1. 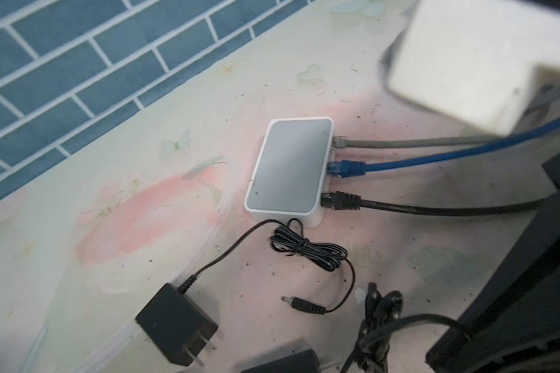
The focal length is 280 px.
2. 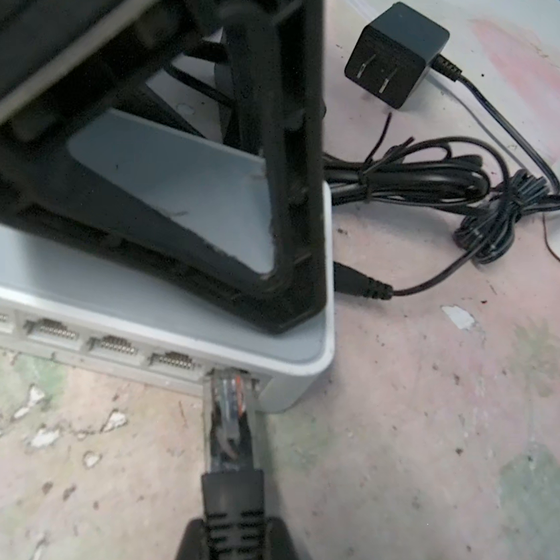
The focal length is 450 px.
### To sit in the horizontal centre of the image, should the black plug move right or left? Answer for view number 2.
left

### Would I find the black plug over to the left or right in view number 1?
left

